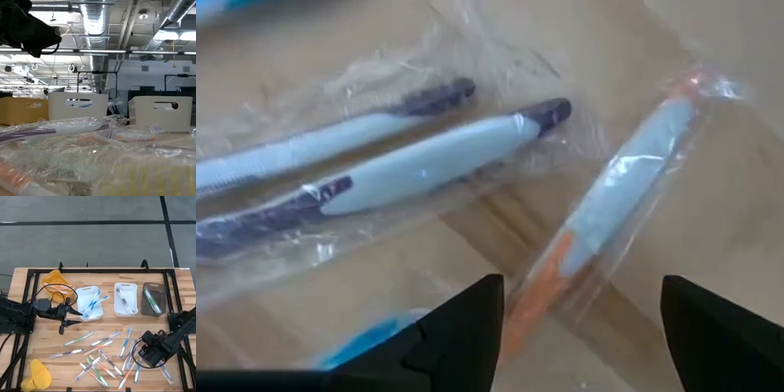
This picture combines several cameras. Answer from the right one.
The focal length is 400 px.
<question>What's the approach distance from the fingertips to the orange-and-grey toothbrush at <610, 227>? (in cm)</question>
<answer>1.3 centimetres.</answer>
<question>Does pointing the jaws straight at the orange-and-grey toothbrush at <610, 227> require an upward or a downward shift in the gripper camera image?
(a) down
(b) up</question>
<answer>(b)</answer>
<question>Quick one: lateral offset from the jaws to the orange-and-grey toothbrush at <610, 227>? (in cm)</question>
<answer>Right by 0.8 centimetres.</answer>
